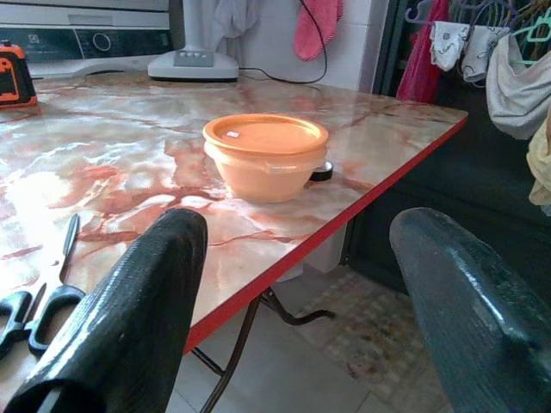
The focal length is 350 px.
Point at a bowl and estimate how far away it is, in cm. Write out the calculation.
Location: (264, 156)
Opposite edges: (210, 157), (325, 157)
Apparent span = 325 − 210 = 115 px
Real span ≈ 10.8 cm
Depth = focal length × real span ÷ apparent span = 350 × 10.8 ÷ 115 = 32.9 cm
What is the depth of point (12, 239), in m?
0.264
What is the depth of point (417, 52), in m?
0.799
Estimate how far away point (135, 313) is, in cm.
6.0
